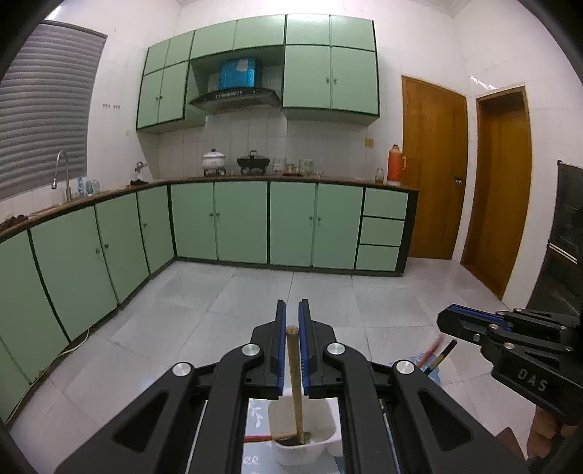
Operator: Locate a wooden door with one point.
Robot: [434, 171]
